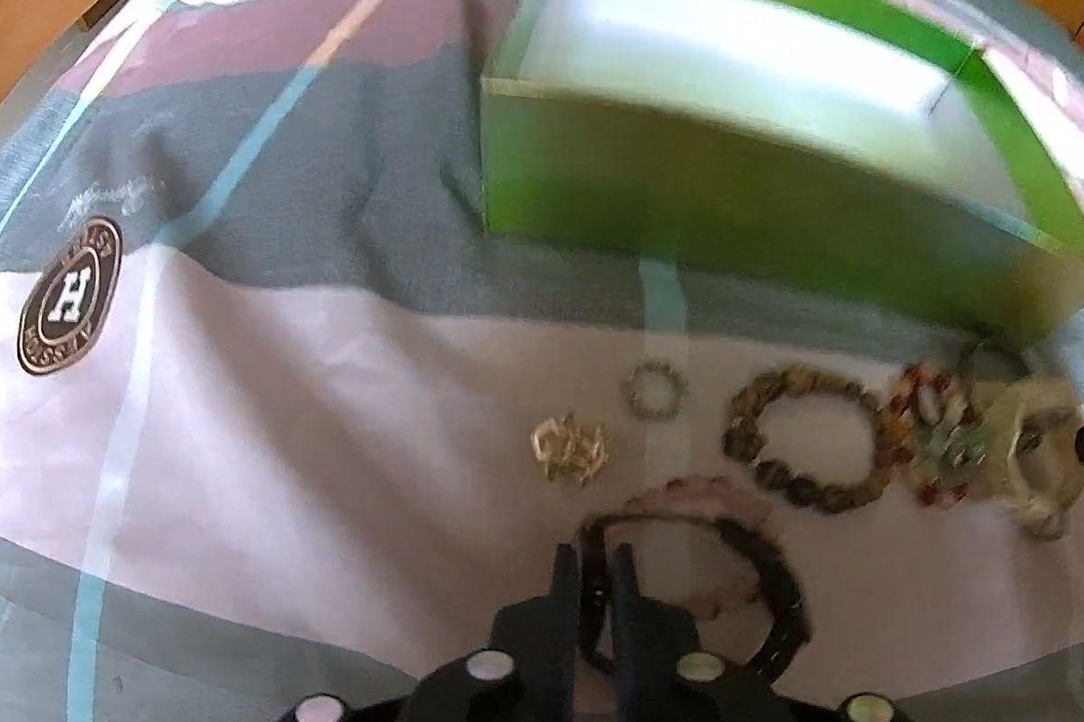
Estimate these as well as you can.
[request] Going to the gold charm after the black wristband, would the gripper head right or left?
[reply] Left.
[request] If this picture were rotated 180 degrees, would the black wristband end up to the left or right of the gold charm?
[reply] Left.
[request] If someone viewed this photo upside down, would the black wristband look higher than the gold charm to them?
[reply] Yes.
